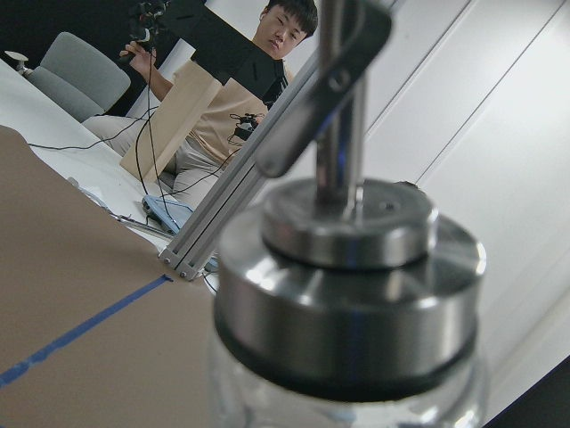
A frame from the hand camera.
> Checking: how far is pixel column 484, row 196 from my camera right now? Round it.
2.4 metres
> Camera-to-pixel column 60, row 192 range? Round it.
0.6 metres
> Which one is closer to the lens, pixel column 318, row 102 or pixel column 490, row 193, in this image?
pixel column 318, row 102
